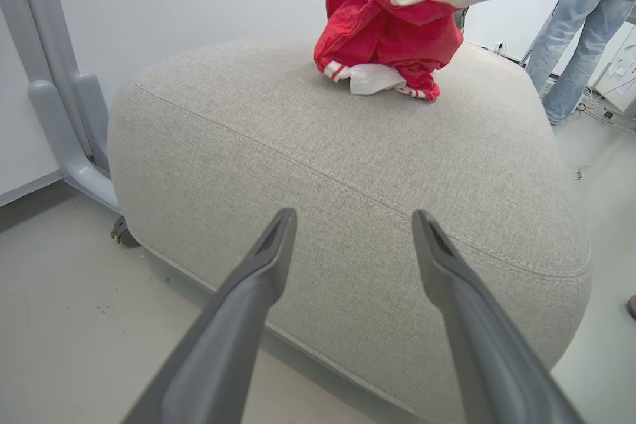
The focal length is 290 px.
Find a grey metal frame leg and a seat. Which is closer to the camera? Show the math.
Grey metal frame leg: pixel (68, 124), depth ≈ 47.4 cm
Seat: pixel (352, 170), depth ≈ 24.8 cm
Compare the depths: 24.8 < 47.4
Answer: seat
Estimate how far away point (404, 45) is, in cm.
30.1
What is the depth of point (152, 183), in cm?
30.5
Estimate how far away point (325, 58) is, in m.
0.295
